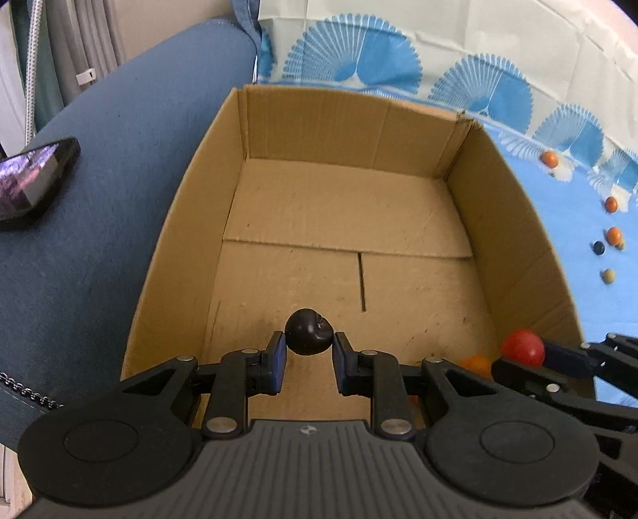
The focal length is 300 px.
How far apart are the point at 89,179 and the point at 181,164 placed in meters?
0.102

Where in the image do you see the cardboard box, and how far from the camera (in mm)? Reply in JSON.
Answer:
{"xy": [351, 223], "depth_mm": 310}

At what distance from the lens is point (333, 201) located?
0.325 m

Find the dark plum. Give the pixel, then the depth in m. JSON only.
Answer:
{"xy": [308, 336], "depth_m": 0.149}

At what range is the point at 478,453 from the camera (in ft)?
0.145

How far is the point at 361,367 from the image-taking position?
0.352 ft

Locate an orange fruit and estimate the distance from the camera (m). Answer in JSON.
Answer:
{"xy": [476, 363], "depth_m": 0.202}

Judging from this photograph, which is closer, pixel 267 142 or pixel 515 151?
pixel 267 142

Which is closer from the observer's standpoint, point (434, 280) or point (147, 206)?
point (147, 206)

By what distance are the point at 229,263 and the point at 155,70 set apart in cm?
25.8

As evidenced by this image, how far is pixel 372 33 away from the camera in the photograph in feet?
1.395

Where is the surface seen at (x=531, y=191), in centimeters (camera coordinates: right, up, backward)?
(40.3, 13.7, -41.8)

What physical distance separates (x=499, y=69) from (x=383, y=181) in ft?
1.449

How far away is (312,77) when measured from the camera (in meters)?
0.498

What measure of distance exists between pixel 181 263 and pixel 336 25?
1.708ft

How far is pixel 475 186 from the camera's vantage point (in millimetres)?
296

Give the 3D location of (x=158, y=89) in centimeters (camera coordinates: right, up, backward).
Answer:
(-16.2, 18.9, -24.3)

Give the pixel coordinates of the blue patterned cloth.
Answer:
(577, 223)

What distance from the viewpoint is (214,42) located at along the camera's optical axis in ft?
1.166

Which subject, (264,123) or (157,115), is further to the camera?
(264,123)

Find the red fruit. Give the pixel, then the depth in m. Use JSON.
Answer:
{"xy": [522, 346], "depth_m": 0.142}

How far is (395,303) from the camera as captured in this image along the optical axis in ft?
0.869
